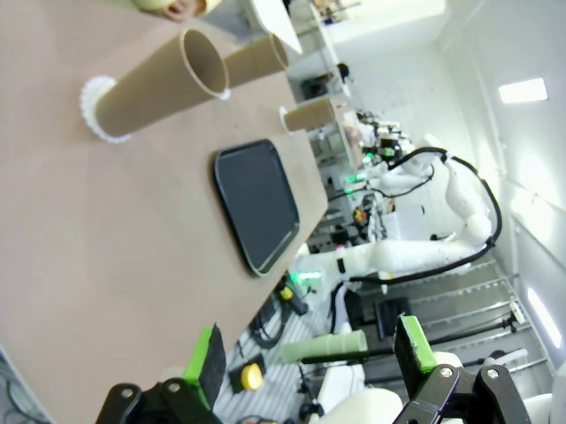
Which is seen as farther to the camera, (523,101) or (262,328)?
(523,101)

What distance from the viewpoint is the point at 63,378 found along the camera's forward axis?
23.3 cm

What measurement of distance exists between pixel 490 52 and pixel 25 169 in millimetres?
4523

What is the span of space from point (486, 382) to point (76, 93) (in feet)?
1.47

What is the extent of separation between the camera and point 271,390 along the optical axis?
84.1cm

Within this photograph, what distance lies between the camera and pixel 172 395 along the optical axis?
83 millimetres

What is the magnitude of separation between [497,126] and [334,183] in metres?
2.85

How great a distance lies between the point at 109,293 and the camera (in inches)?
12.57

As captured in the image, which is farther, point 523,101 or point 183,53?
point 523,101

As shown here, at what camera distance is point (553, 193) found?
2675 mm

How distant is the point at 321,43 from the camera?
12.195ft

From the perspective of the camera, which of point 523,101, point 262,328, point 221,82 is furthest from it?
point 523,101

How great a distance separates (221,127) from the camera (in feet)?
2.08

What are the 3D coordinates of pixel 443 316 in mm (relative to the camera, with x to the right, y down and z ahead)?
(2266, 1425, 4026)

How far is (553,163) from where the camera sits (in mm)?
2555

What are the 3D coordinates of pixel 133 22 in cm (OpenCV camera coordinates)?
(-25.2, -32.4, 42.7)

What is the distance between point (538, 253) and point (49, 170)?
15.253ft

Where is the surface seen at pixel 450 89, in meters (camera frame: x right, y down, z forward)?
(2.809, -2.133, 4.623)

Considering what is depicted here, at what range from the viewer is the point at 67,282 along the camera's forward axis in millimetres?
272

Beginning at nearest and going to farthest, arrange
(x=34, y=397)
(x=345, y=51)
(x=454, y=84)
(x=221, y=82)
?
(x=34, y=397), (x=221, y=82), (x=345, y=51), (x=454, y=84)

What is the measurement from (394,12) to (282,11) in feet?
9.23

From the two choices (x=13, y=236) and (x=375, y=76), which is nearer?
(x=13, y=236)

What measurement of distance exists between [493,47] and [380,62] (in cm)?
207.4
